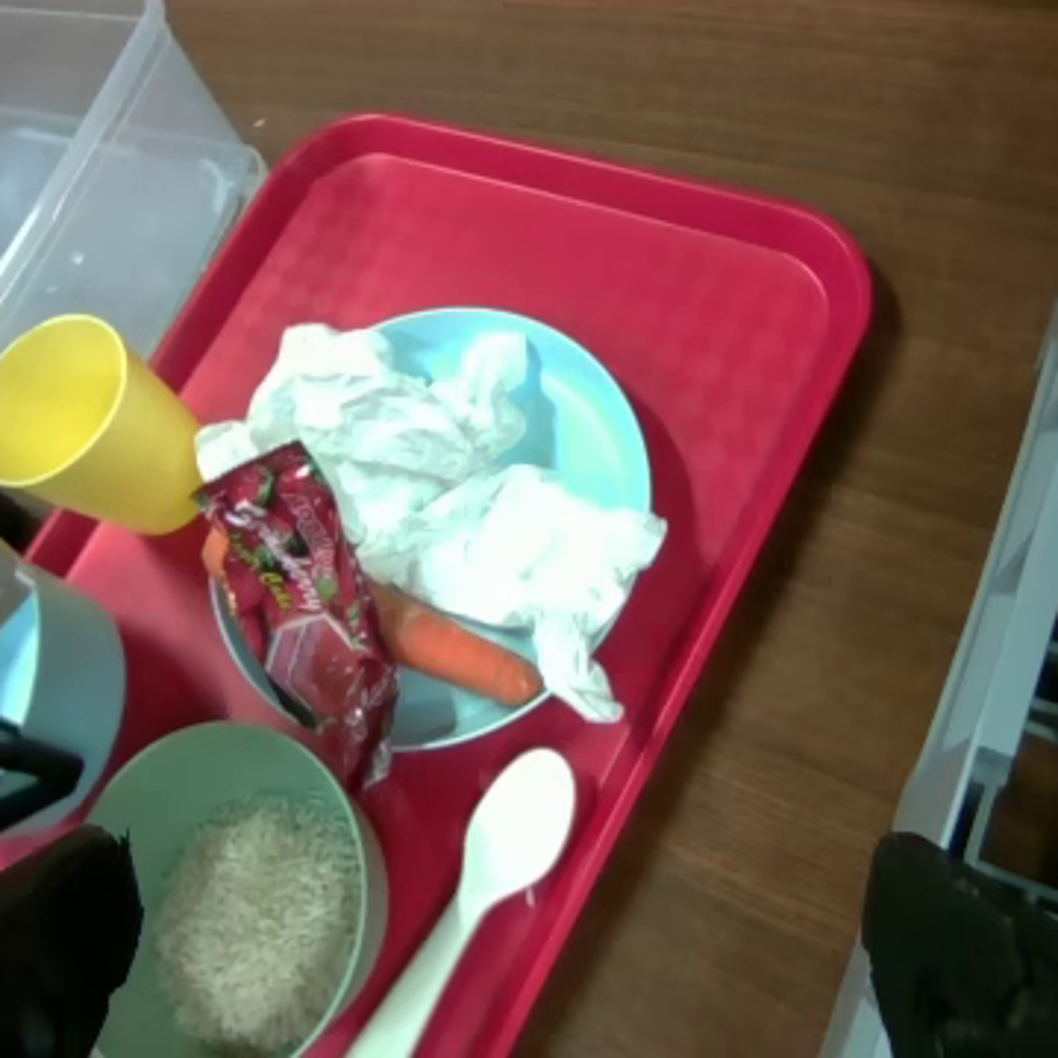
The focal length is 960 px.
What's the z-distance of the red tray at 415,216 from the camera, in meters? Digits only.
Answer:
0.457
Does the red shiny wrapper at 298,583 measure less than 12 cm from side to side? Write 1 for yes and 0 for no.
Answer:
1
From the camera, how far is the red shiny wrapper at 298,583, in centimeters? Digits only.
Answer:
35.3
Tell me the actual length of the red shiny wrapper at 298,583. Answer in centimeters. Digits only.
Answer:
12.2
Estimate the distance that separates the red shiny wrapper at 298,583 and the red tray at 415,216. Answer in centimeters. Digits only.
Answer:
20.3
